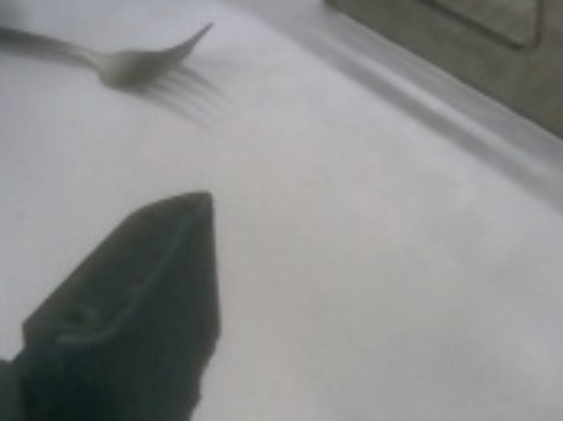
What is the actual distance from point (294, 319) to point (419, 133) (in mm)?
84

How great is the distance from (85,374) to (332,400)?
137 millimetres

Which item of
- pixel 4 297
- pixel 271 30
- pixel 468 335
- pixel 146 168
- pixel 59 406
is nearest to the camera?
pixel 59 406

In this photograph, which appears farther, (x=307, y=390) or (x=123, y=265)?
(x=307, y=390)

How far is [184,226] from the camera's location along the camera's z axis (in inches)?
3.58

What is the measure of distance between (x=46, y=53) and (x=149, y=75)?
0.178ft

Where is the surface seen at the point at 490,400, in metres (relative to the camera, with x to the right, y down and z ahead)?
(0.057, 0.052, 0.185)

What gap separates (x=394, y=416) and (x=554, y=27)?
12.3 centimetres

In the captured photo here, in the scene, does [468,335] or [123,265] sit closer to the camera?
[123,265]

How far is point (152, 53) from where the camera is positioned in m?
0.301

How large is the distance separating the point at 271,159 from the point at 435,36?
0.246 feet

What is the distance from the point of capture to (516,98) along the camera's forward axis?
23.5 cm

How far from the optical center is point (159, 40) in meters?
0.309

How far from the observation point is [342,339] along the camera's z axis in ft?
0.677

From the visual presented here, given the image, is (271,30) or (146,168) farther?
(271,30)

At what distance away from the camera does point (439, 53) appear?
0.256 metres

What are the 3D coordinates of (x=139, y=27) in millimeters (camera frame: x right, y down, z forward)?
(-61, -81, 318)

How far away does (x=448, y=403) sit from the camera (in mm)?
188

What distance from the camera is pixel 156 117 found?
0.918ft

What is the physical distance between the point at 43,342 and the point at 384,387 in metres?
0.141

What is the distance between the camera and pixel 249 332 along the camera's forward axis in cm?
21.4

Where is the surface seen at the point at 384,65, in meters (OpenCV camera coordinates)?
(0.041, -0.057, 0.273)

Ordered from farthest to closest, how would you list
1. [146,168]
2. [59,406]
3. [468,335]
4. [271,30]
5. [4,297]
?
[271,30] → [146,168] → [4,297] → [468,335] → [59,406]
